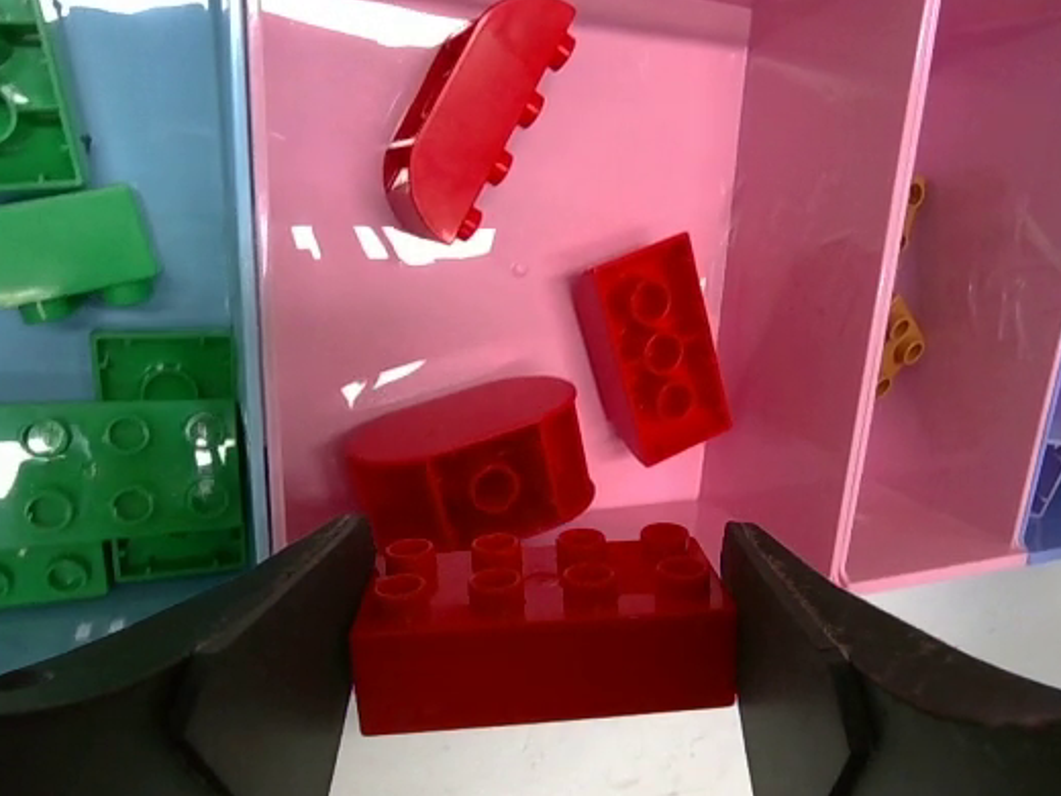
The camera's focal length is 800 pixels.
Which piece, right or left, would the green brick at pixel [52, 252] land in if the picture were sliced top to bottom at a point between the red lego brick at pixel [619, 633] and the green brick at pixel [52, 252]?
Left.
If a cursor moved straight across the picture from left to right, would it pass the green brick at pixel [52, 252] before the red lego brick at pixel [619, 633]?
Yes.
